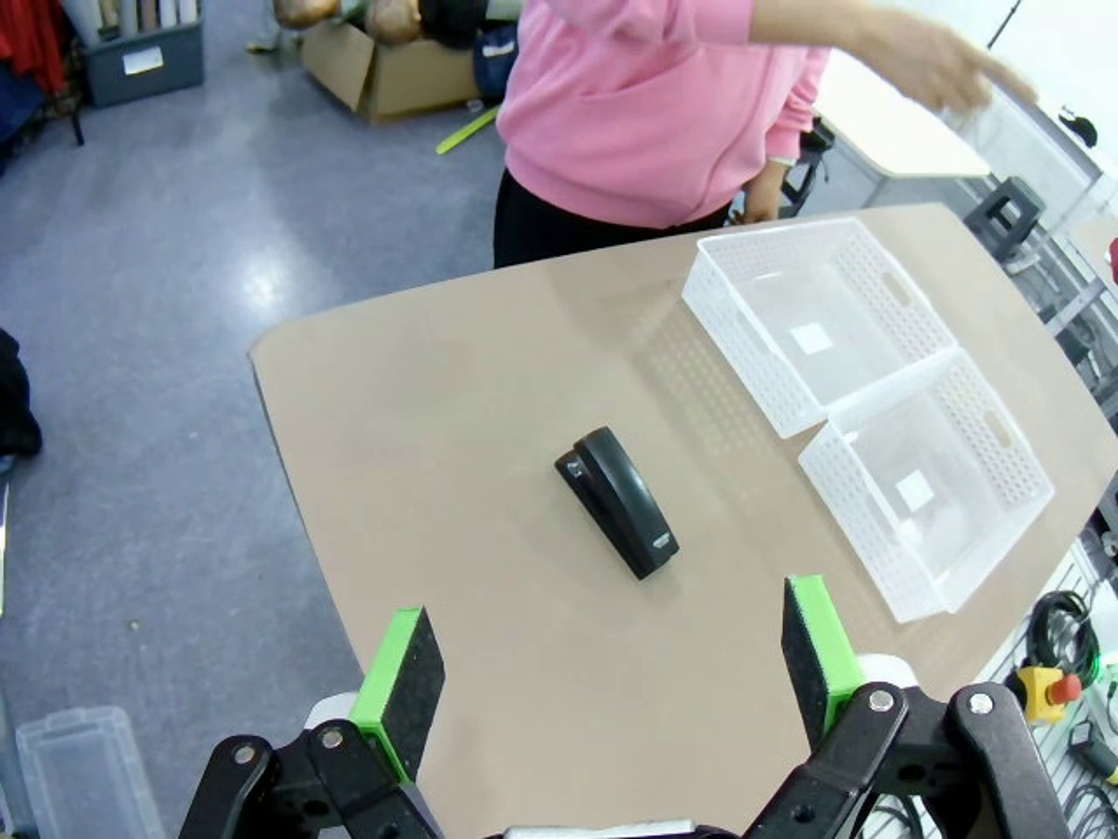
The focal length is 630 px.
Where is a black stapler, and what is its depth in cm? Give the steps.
Location: (615, 502)
Edges: (577, 441), (666, 562)
Size in the image = √((666 − 577)² + (562 − 441)²) = 150 px
True size ≈ 11.4 cm
Depth = focal length × true size / size in the image = 630 × 11.4 / 150 = 47.9 cm
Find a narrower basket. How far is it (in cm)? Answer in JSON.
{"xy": [731, 350], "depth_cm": 61.9}
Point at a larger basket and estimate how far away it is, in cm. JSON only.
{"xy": [856, 525], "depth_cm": 53.9}
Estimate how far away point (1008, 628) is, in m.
0.558
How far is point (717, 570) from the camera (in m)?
0.510
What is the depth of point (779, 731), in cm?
44.8
